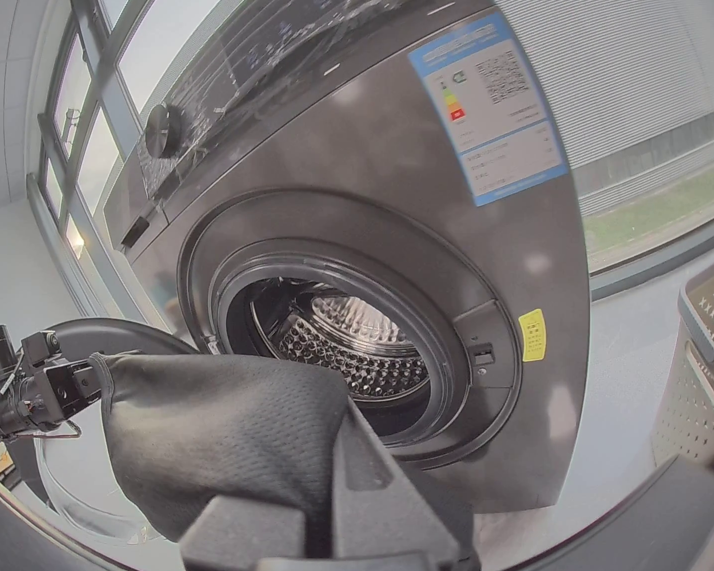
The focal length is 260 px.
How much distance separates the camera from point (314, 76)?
0.469 feet

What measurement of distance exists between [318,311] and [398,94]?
1.842 ft

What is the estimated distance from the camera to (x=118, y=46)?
677mm

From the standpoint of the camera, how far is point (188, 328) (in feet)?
1.229

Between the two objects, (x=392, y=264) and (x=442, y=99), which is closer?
(x=442, y=99)

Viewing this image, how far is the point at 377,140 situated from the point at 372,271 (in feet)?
0.355

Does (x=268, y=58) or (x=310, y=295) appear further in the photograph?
(x=310, y=295)

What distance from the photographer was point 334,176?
184mm

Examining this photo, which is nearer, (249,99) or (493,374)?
(249,99)

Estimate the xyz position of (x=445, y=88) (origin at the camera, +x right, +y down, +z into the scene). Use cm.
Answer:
(6.0, -11.9, 13.3)

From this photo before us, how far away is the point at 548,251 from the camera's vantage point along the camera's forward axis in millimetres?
168

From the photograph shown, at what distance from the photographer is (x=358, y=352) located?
1.878 ft

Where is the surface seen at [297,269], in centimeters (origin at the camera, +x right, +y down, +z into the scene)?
(-5.7, -1.5, 24.4)

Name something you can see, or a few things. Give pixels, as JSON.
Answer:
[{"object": "fabric", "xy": [222, 439]}]

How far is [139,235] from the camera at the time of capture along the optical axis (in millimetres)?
300

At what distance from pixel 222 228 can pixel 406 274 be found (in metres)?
0.193

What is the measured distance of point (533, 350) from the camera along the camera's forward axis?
21.0 centimetres

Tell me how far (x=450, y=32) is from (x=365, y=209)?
0.136 metres
